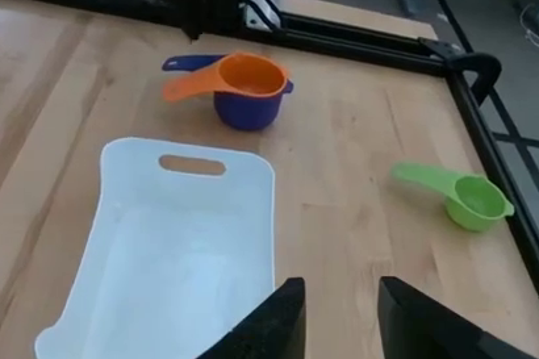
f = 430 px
* **the dark blue cup seen at (242, 111) depth from viewpoint (inches):** 18.7
* **side offset the dark blue cup seen at (242, 111) (inches; count right as positive):** -3.0
